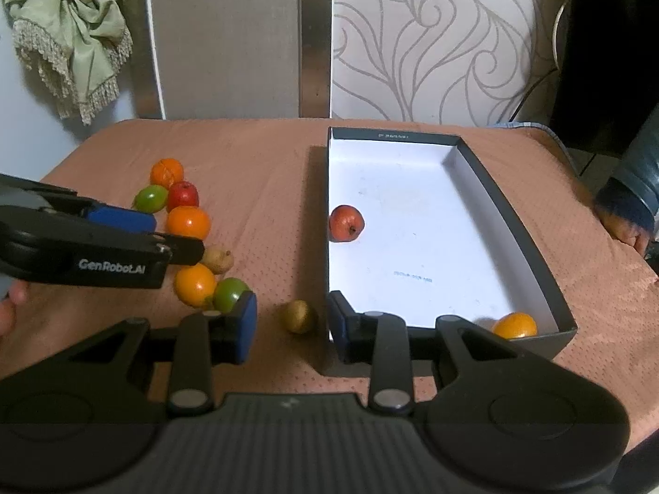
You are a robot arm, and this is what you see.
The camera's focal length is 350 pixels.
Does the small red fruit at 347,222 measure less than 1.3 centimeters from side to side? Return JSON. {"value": false}
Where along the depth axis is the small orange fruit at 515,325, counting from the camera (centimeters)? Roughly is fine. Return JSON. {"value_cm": 19}
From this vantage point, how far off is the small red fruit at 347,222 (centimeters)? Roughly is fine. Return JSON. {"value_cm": 29}
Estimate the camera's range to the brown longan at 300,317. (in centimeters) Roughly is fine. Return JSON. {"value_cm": 22}
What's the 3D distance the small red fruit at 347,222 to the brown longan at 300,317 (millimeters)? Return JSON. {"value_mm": 99}
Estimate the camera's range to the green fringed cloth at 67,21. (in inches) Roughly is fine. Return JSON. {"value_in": 17}
